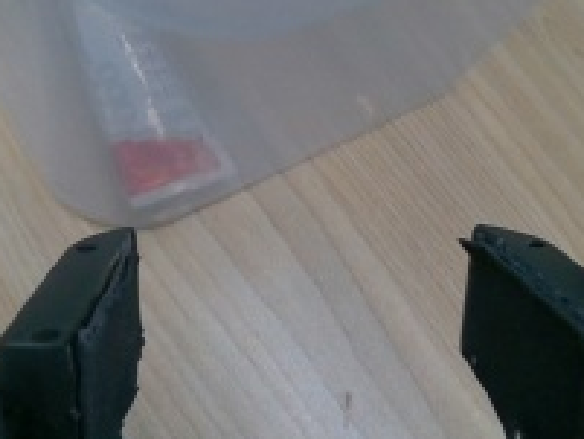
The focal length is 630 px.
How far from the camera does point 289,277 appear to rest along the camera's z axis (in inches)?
7.46

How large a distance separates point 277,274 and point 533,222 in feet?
0.340

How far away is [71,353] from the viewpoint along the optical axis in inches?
2.63

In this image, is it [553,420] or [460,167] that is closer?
[553,420]

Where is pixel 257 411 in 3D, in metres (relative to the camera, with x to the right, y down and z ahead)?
(-0.010, 0.052, 0.169)

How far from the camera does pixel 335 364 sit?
183 mm

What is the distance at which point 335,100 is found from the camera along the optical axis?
7.35 inches

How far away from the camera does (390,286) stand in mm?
201

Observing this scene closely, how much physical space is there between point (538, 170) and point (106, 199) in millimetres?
165

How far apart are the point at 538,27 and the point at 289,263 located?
177 millimetres

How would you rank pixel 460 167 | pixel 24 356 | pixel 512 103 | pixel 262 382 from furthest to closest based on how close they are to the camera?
1. pixel 512 103
2. pixel 460 167
3. pixel 262 382
4. pixel 24 356

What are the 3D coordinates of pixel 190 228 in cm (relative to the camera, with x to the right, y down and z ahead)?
(-3.0, 0.3, 18.5)

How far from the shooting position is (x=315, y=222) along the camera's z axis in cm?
20.1

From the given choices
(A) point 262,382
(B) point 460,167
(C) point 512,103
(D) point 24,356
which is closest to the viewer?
(D) point 24,356

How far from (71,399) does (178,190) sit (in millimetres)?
120

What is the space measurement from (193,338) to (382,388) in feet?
0.188

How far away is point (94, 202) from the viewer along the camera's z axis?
0.168 metres

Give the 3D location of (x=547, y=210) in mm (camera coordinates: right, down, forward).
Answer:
(94, -3, 240)

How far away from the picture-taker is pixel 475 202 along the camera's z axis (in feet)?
0.750

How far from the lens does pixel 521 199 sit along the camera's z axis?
9.34 inches

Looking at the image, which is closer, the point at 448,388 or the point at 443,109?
the point at 448,388
